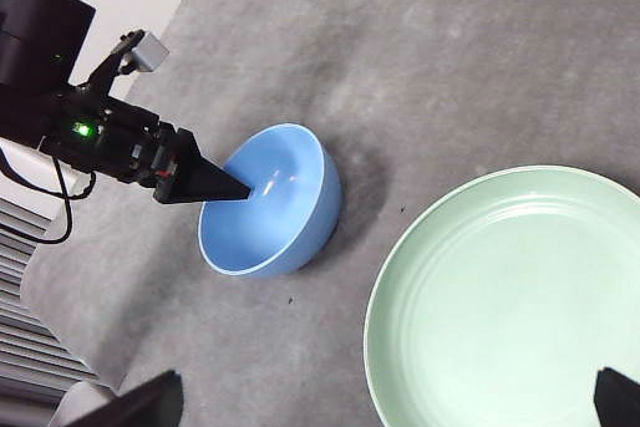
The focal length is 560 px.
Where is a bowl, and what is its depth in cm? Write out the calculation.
Position in the image: (269, 234)
Edges: (237, 274), (312, 134)
Size in pixels = sqrt((312 - 237)^2 + (274 - 134)^2) = 159 px
True size: about 12.7 cm
Depth = focal length * true size / size in pixels = 560 * 12.7 / 159 = 44.7 cm
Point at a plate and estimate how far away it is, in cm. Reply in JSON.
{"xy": [541, 278], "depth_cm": 35.2}
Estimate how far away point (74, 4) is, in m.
0.372
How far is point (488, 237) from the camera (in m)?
0.377
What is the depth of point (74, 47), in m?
0.383
